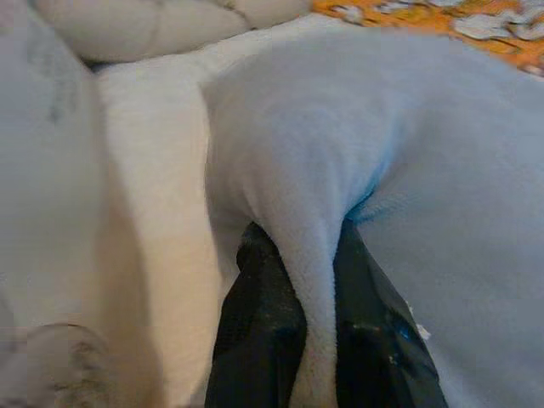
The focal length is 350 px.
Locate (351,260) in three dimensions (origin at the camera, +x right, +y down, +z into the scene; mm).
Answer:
(14, 11, 66)

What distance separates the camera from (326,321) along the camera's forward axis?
0.198ft

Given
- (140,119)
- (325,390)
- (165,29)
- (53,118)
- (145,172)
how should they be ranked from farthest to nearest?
1. (165,29)
2. (140,119)
3. (145,172)
4. (53,118)
5. (325,390)

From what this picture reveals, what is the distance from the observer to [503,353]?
0.263ft

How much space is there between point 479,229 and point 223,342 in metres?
0.08

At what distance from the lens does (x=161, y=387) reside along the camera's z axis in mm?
281

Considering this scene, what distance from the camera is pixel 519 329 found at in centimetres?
8.2

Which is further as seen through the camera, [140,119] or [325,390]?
[140,119]

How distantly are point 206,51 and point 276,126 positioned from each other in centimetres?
89.3

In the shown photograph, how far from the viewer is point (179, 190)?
46.9 cm

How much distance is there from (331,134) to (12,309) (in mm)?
204

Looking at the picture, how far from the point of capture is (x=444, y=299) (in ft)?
0.29

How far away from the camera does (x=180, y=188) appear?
472 mm

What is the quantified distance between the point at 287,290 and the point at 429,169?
0.219 ft

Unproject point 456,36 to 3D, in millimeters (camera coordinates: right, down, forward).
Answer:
(402, -376, 770)

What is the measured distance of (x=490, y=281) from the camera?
8.9 cm

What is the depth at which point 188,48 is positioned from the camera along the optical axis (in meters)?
0.90

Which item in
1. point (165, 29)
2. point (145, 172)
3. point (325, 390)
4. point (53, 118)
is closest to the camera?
point (325, 390)

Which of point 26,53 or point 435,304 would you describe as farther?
point 26,53

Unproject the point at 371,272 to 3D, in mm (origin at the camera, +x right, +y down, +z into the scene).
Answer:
(18, 13, 65)

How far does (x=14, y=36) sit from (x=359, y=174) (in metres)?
0.51

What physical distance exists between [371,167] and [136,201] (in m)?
0.42

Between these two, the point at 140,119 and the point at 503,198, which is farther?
the point at 140,119
